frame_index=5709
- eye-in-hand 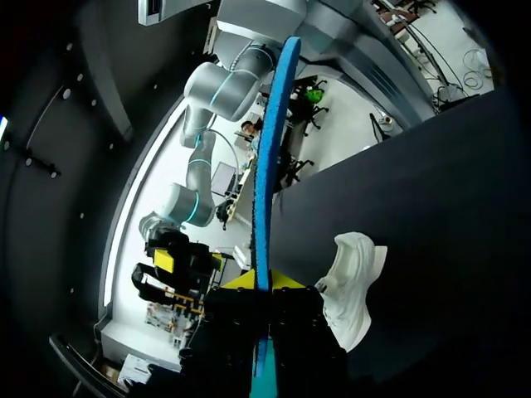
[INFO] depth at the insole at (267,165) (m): 0.071
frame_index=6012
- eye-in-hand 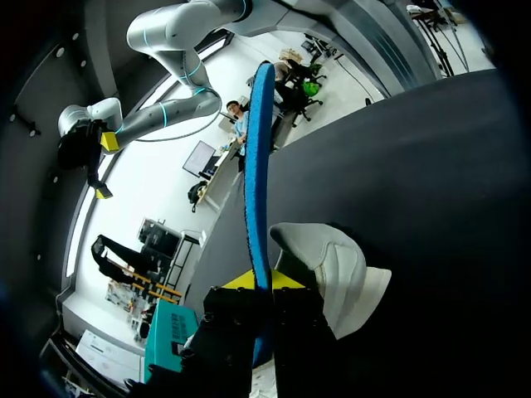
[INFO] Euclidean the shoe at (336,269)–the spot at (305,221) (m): 0.194
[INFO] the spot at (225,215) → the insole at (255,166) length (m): 0.705
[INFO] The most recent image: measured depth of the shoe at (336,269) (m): 0.103
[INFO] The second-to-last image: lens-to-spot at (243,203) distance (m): 2.724
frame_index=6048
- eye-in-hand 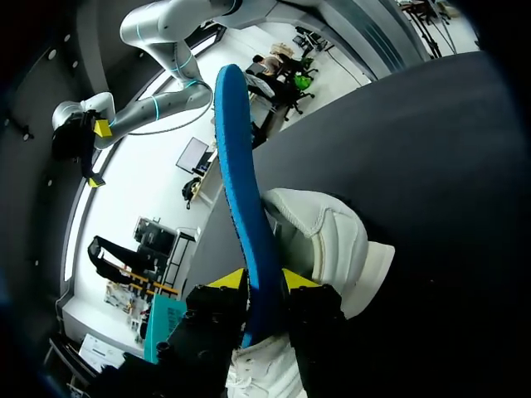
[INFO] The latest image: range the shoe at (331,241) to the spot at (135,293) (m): 3.013
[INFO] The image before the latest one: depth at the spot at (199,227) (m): 2.870
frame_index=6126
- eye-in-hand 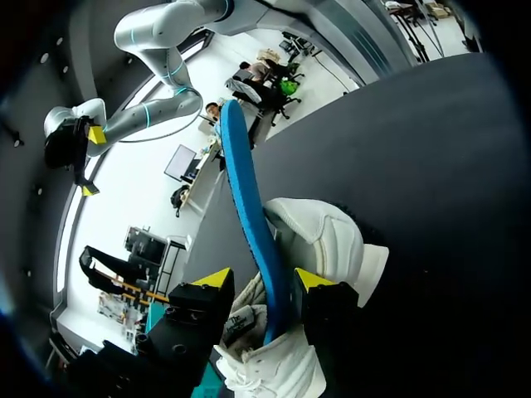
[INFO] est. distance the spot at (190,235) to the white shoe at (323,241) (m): 2.988
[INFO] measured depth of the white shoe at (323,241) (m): 0.110
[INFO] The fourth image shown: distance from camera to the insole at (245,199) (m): 0.108
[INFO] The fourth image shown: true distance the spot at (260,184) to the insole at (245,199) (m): 0.347
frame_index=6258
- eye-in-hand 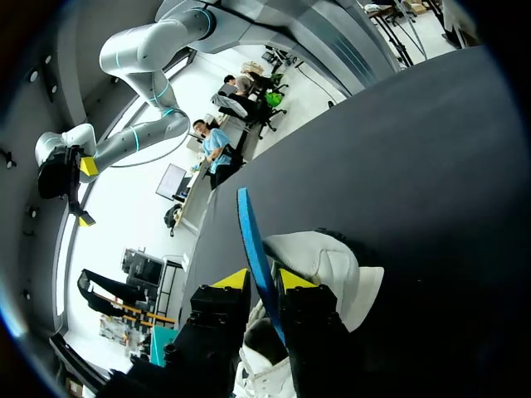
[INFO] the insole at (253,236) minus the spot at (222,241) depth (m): -0.429
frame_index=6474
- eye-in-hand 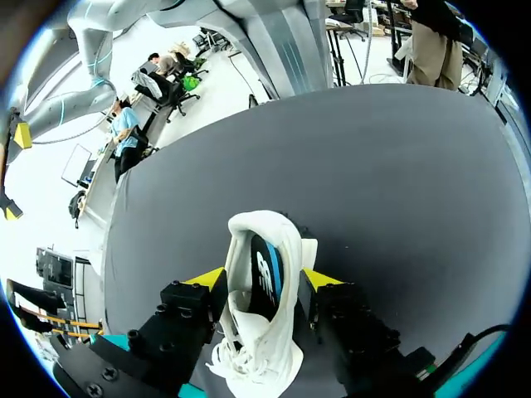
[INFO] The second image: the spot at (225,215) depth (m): 0.754
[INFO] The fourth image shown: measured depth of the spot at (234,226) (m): 0.469
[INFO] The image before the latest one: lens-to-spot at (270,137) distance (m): 2.686
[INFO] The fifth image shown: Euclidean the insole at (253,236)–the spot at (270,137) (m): 2.801
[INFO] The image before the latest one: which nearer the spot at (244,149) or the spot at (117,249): spot at (117,249)
